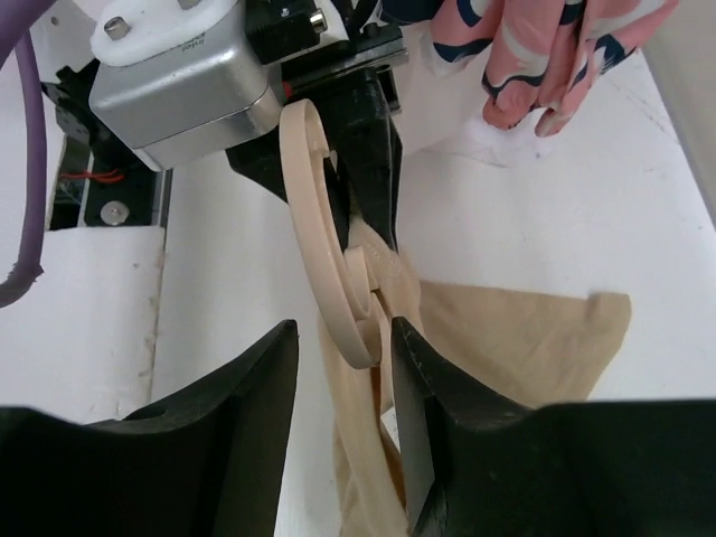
Report the depth value at the spot at (461, 349).
Answer:
Roughly 47.7 cm.
Tell me the distance from the camera to the spot at (431, 297).
Answer:
Its depth is about 50.0 cm.
Which has the larger distance to the camera, the spot at (72, 113) or the spot at (68, 178)?
Answer:
My answer is the spot at (68, 178).
Tell me the distance from the viewpoint to the spot at (109, 251).
Answer:
I'd estimate 48.2 cm.
At what distance from the camera does the spot at (129, 393) appear?
Answer:
It's about 43.0 cm away.
From the spot at (109, 251), how far is the spot at (68, 178)?
Answer:
roughly 11.3 cm
